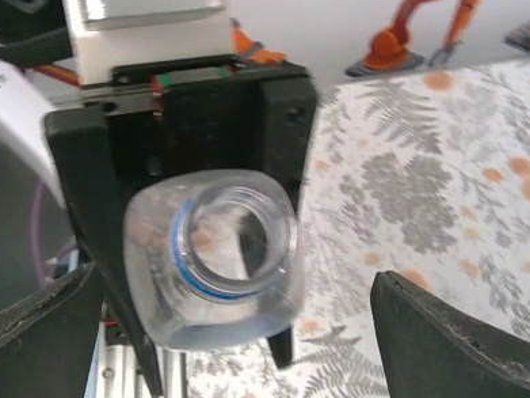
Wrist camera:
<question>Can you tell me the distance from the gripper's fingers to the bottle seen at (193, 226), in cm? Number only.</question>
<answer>2.4</answer>
